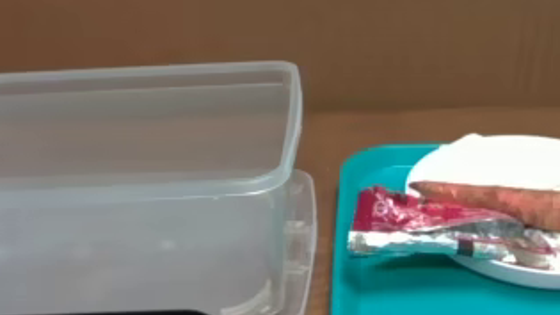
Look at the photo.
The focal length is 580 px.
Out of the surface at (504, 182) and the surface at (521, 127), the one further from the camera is the surface at (521, 127).
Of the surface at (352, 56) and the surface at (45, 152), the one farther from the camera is the surface at (352, 56).
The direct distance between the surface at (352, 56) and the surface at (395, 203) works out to 278 mm.
